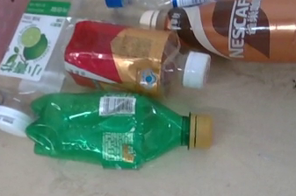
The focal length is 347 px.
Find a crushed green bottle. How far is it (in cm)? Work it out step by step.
Position in the image: (105, 132)
Opposite edges: (29, 125), (212, 136)
Apparent span = √((212 - 29)² + (136 - 125)²) = 183 px
Real span ≈ 15.5 cm
Distance from the camera = focal length · real span / apparent span = 347 · 15.5 / 183 = 29.4 cm
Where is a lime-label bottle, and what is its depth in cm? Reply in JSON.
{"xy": [30, 46], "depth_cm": 34.8}
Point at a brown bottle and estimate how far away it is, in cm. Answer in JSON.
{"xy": [254, 24], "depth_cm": 26.9}
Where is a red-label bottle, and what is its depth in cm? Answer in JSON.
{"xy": [122, 55], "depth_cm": 29.3}
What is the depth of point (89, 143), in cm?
29.9
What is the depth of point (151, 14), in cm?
32.7
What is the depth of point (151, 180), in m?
0.309
